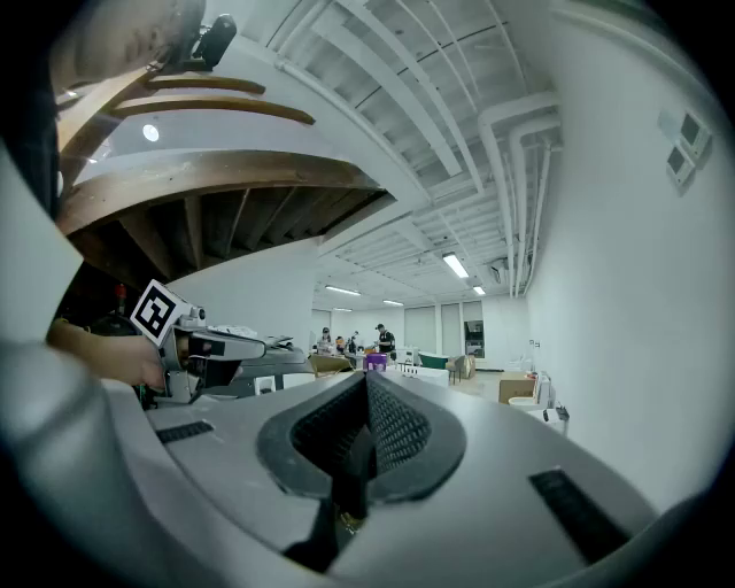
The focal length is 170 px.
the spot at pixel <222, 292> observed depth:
132 cm
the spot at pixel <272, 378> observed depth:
53 cm
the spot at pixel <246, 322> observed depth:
146 cm
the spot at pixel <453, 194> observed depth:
136 cm
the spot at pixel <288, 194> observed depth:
88 cm
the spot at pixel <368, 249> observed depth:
293 cm
